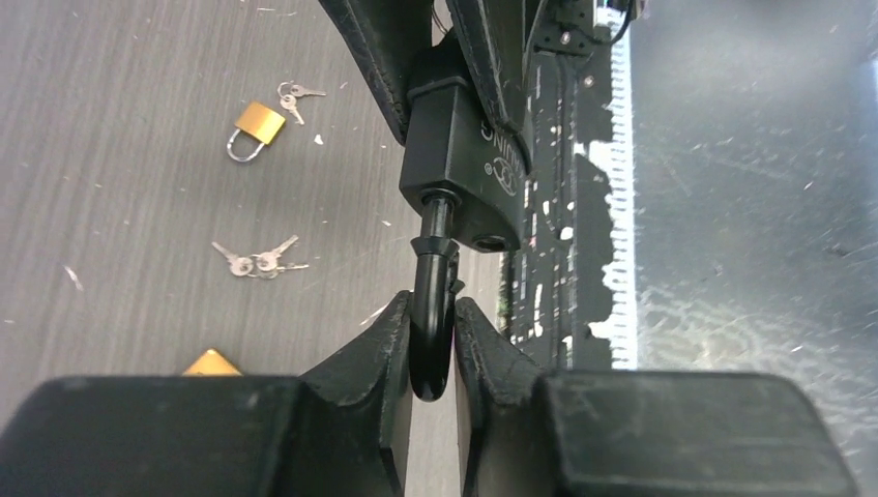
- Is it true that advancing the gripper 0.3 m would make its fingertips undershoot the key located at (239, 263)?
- no
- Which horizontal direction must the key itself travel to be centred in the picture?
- right
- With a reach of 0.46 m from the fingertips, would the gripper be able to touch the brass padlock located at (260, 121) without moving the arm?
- yes
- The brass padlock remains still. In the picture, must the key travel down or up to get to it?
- up
